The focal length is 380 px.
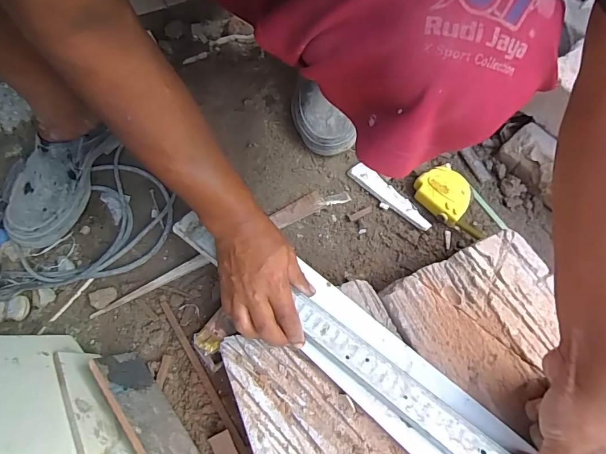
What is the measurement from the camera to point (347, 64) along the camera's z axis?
0.852 feet

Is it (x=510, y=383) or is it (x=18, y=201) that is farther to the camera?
(x=18, y=201)

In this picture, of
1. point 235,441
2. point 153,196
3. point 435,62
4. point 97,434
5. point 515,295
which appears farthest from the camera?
point 153,196

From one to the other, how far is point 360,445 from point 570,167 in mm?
310

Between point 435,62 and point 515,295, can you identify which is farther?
point 515,295

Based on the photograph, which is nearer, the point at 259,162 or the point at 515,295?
the point at 515,295

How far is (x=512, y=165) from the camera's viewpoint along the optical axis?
629 mm

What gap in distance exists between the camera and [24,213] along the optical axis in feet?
1.601

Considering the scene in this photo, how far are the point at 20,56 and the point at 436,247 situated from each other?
0.597 metres

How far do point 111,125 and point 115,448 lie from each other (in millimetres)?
318

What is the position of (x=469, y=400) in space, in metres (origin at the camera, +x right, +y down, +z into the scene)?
(0.164, 0.177, 0.415)

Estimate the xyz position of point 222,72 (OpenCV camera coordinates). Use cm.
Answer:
(-15.1, -28.2, 67.6)

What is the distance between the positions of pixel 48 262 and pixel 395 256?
50.4cm

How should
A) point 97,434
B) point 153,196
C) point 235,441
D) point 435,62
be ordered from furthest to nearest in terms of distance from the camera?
point 153,196 > point 235,441 > point 97,434 > point 435,62

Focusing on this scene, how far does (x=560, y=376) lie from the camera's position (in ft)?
1.147

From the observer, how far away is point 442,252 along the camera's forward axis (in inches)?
23.38

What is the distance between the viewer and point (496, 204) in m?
0.630

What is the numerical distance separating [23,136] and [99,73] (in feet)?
1.436

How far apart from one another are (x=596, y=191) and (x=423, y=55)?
0.164 m

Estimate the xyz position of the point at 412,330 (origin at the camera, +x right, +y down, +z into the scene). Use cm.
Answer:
(12.0, 11.9, 45.7)

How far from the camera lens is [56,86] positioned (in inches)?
17.47

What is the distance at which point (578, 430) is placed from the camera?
1.088 ft

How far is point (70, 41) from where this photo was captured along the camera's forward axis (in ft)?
0.831
